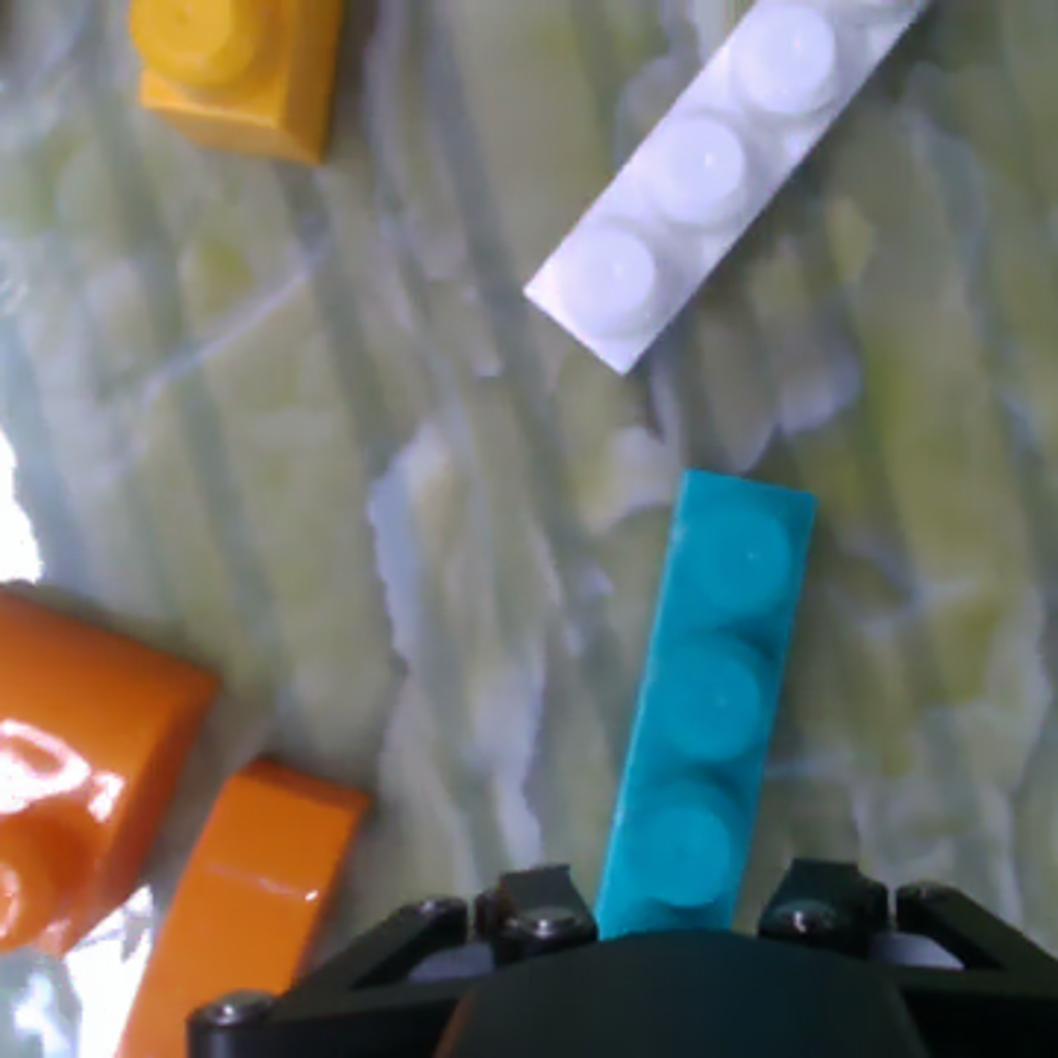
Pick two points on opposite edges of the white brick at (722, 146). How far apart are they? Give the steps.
Real span ~ 3.0 cm
Opposite edges: (675, 107), (775, 189)
Span in pixels = sqrt((775 - 675)**2 + (189 - 107)**2) = 129 px
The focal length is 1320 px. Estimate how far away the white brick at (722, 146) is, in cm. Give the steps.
Distance = focal length * real span / span in pixels = 1320 * 3.0 / 129 = 30.7 cm
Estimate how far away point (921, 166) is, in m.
0.340
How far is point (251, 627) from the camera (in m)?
0.334
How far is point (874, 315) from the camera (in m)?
0.341
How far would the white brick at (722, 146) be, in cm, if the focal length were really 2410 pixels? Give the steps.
Distance = focal length * real span / span in pixels = 2410 * 3.0 / 129 = 56.0 cm
